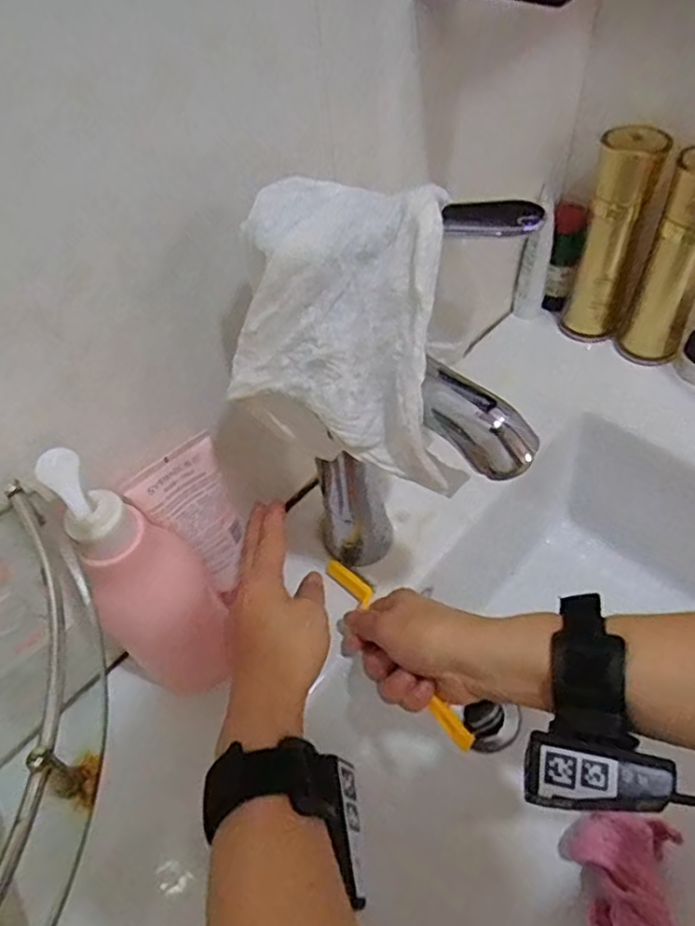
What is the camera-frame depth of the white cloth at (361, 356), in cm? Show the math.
Edges: (433, 185), (433, 491)
Real size parallel to the image plane ≈ 14.4 cm
Apparent size = 491 - 185 = 306 px
Focal length ≈ 640 px
Distance = focal length × real size / apparent size = 640 × 14.4 / 306 = 30.1 cm
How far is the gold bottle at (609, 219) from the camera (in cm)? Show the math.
Edges: (642, 124), (575, 338)
Real size parallel to the image plane ≈ 19.8 cm
Apparent size = √((642 - 575)² + (338 - 124)²) = 224 px
Distance = focal length × real size / apparent size = 640 × 19.8 / 224 = 56.6 cm
